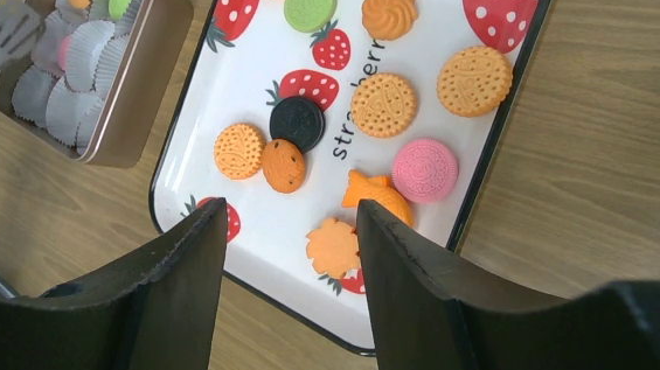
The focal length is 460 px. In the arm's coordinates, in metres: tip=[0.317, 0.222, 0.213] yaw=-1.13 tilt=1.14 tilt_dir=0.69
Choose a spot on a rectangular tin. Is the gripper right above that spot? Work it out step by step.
Rectangular tin: at (164, 49)
Going straight down, the gripper lands at: (423, 226)
Offset right in the picture: about -0.222 m
Offset up in the picture: about 0.169 m
Picture right, in the arm's axes = (cos(yaw), sin(yaw)) = (cos(-1.13), sin(-1.13)) = (0.427, -0.904)
Picture up, in the arm's axes = (-sin(yaw), cos(yaw)) = (0.904, 0.427)
Move = offset right * picture right + offset up * picture up = -0.222 * (0.427, -0.904) + 0.169 * (0.904, 0.427) = (0.058, 0.273) m
Goal = tip + move = (0.317, 0.222) + (0.058, 0.273) = (0.375, 0.495) m
Length of the move = sqrt(0.058^2 + 0.273^2) = 0.279 m
Lined up (within 0.02 m)? 0.279 >= 0.02, so no
